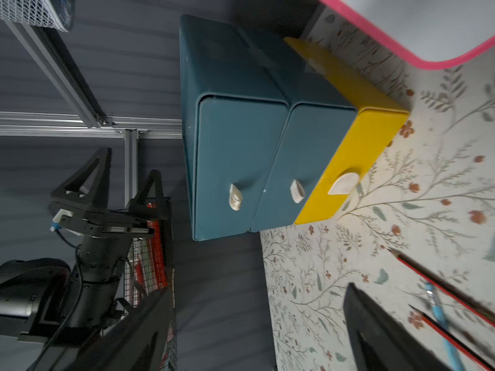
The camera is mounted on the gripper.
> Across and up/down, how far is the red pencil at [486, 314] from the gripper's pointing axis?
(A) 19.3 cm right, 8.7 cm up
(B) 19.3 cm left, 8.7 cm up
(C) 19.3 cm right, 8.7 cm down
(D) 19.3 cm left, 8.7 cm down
(C)
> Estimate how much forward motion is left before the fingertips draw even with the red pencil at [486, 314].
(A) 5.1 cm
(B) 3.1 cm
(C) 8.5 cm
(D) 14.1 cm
(A)
